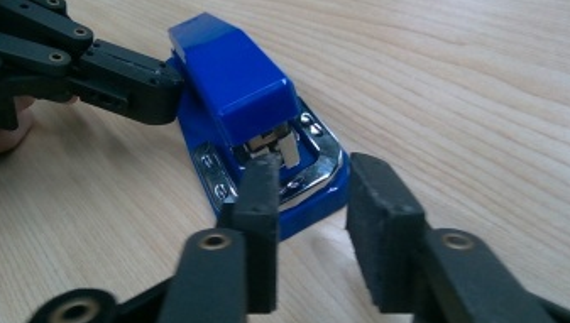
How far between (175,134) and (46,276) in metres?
0.084

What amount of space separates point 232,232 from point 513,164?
4.73 inches

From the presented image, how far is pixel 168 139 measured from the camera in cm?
18.8

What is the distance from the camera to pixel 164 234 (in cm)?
15.3

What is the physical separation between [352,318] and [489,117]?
102 millimetres

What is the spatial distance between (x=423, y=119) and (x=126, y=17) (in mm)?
239

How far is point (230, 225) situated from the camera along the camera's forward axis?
0.245 ft

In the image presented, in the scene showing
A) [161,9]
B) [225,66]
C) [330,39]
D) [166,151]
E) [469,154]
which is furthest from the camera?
[161,9]

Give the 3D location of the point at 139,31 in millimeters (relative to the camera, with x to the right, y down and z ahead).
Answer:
(-105, -94, 265)

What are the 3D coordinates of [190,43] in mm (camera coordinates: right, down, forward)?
(-36, -45, 139)

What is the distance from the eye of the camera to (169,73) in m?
0.158

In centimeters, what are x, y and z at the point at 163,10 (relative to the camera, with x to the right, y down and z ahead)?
(-9.2, -11.4, 27.8)

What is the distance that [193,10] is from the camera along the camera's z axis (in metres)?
0.268

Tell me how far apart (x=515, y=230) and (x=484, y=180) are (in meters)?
0.022

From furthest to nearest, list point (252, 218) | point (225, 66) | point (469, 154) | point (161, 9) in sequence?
point (161, 9) → point (469, 154) → point (225, 66) → point (252, 218)

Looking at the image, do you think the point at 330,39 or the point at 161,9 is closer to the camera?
the point at 330,39

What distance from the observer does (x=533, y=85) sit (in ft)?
0.529

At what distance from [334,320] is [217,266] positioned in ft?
0.235

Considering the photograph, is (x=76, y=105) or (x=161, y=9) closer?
(x=76, y=105)

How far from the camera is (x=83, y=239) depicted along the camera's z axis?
0.160m

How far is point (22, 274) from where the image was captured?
15.5cm

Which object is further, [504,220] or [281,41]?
[281,41]

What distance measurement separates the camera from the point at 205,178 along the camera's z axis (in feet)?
0.483
